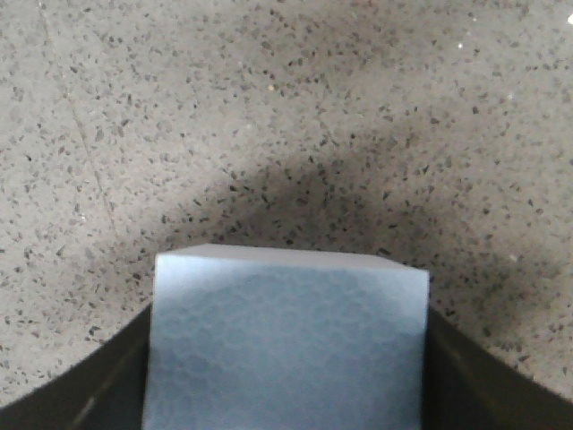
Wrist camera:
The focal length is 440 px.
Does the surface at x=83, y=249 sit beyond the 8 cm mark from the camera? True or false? True
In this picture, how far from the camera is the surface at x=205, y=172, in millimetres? 157 mm
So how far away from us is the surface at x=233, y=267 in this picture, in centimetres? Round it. 9 cm
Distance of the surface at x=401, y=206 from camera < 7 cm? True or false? False
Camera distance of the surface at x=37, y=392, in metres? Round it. 0.07 m
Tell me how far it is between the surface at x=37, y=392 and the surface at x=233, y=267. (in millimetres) 40 mm
